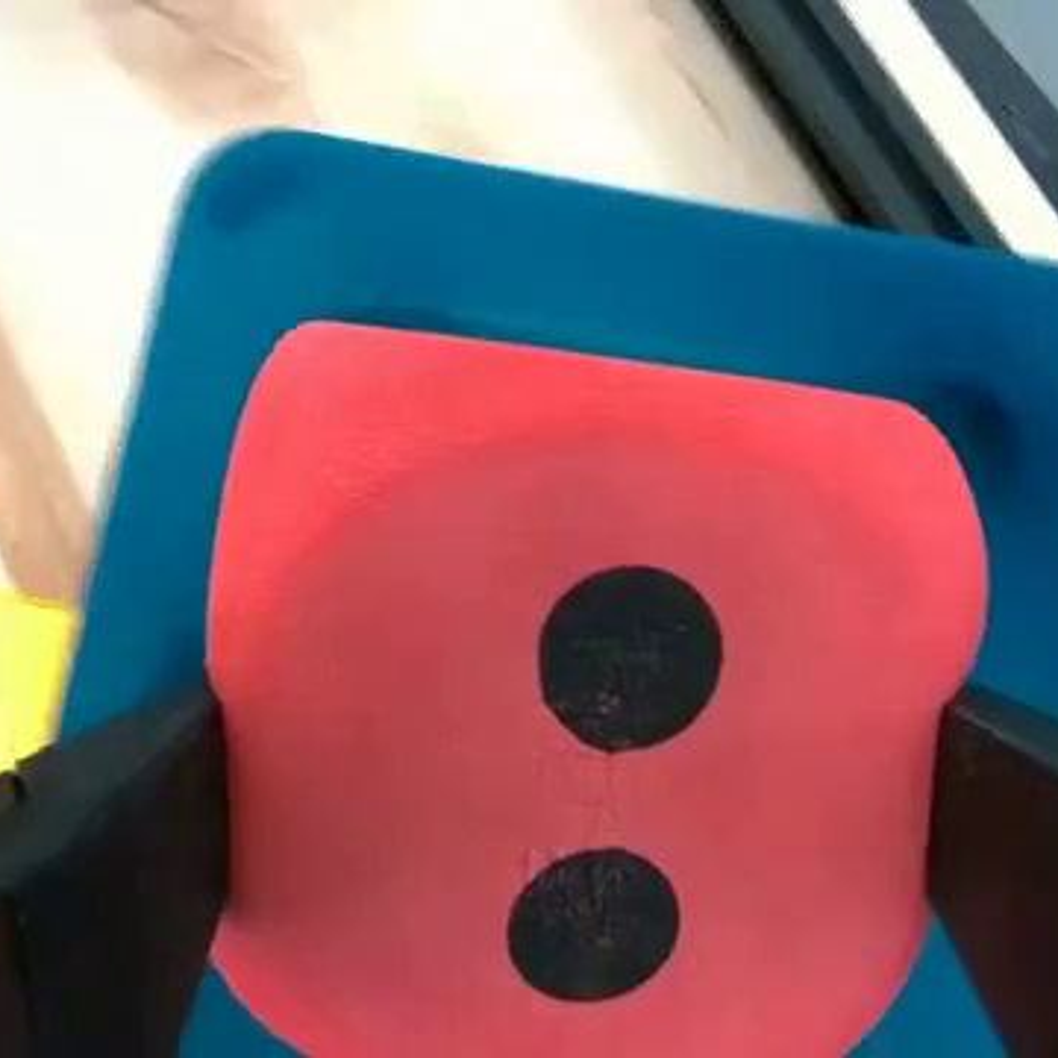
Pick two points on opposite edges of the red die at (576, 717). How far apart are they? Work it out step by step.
Actual size ≈ 7.0 cm
Edge pixels: (209, 675), (930, 758)
Apparent size = √((930 - 209)² + (758 - 675)²) = 726 px
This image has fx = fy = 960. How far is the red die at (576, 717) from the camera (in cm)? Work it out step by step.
Depth = focal length × actual size / apparent size = 960 × 7.0 / 726 = 9.3 cm
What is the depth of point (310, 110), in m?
0.26
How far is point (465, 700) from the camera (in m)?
0.09
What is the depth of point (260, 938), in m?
0.09
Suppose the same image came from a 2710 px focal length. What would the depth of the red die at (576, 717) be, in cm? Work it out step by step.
Depth = focal length × actual size / apparent size = 2710 × 7.0 / 726 = 26.1 cm
